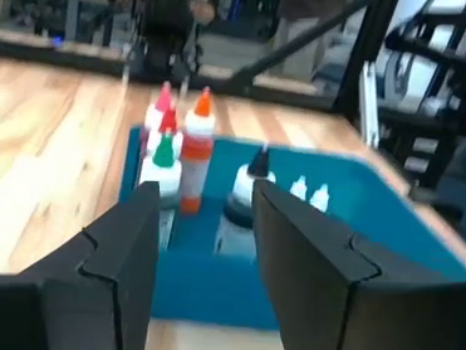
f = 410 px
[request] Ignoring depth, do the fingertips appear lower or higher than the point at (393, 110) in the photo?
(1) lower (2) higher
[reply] 1
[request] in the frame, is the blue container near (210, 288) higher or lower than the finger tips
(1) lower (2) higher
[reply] 1
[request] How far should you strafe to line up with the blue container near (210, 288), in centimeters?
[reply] Right 1.4 centimeters
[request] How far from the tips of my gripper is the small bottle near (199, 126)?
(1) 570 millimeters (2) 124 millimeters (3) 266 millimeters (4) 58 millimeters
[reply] 3
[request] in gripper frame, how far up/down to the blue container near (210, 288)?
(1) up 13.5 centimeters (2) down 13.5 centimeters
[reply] 2
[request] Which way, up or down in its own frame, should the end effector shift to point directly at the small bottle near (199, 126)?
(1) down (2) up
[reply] 1
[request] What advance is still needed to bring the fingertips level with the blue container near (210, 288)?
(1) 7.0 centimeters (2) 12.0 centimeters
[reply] 2
